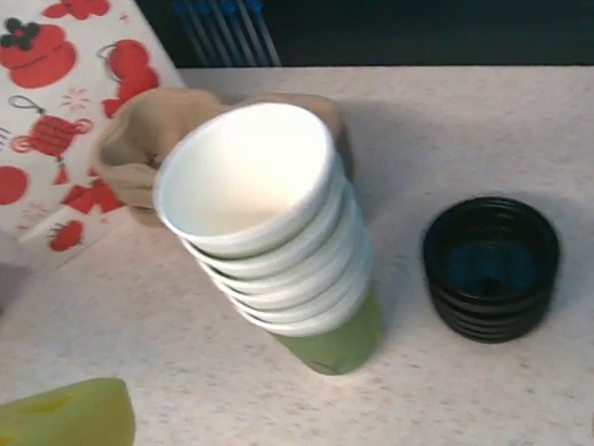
**How far must I push the gripper forward so the fingertips line up with the cup near (241, 185) in centimeters?**
20.2

**would 14cm of forward travel leave the gripper short of the black lid near (489, 248)
Return a boolean.**
true

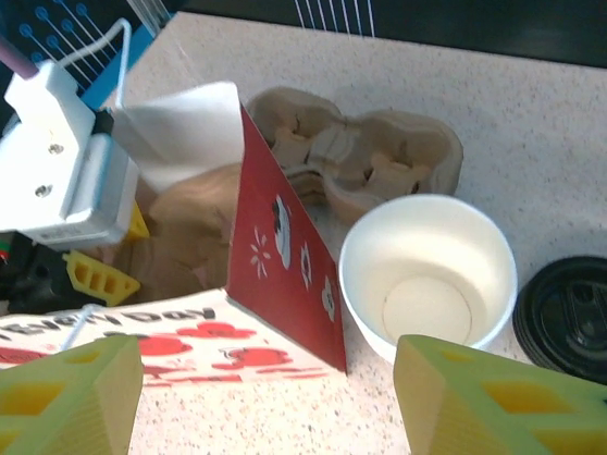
**How far must I push the gripper forward so the fingertips line up with the cup near (426, 265) in centimeters?**
17.9

**would 40cm of forward travel leave the gripper short of the lid near (559, 316)
Return a boolean.**
false

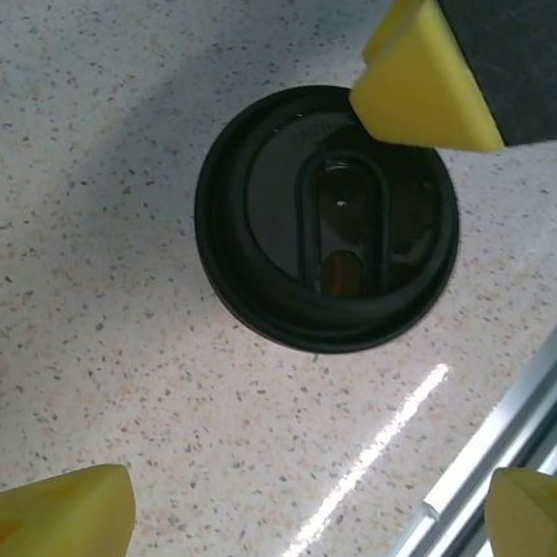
**How far must I push the gripper forward so the fingertips line up with the black lid near (329, 224) in centimeters?**
7.4

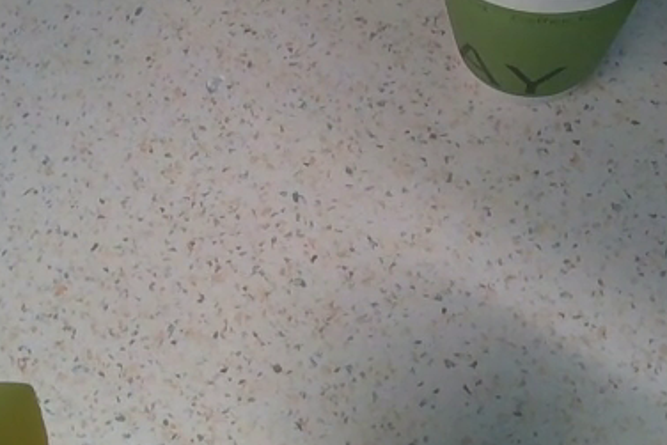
**How far must I push the gripper forward so the fingertips line up with the olive-green cup near (533, 41) in centimeters?**
16.6

